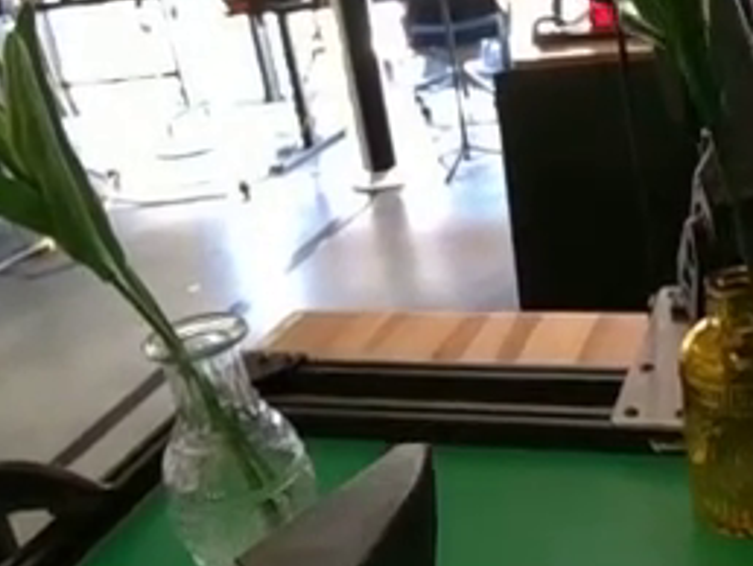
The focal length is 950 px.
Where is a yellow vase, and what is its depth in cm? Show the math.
Location: (745, 360)
Edges: (747, 269), (747, 535)
Apparent size = 535 - 269 = 266 px
Physical size ≈ 13.0 cm
Distance from the camera = focal length * physical size / apparent size = 950 * 13.0 / 266 = 46.4 cm
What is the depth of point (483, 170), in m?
4.08
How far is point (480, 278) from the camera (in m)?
3.00
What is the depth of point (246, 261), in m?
3.46
